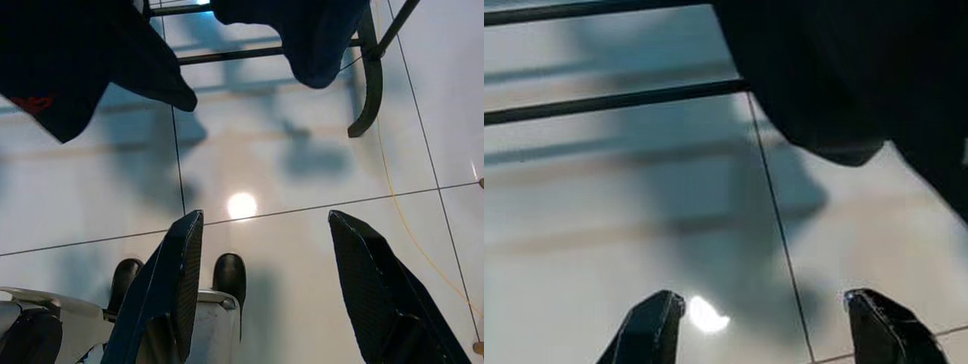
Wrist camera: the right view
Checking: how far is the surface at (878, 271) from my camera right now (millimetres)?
Depth: 737 millimetres.

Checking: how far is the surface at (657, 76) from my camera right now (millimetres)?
Depth: 831 millimetres.

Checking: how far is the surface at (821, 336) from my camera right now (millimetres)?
Depth: 704 millimetres.

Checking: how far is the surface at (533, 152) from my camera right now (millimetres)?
Depth: 775 millimetres.

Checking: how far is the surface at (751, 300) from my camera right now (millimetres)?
Depth: 716 millimetres.

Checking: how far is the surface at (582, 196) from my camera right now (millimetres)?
Depth: 764 millimetres.

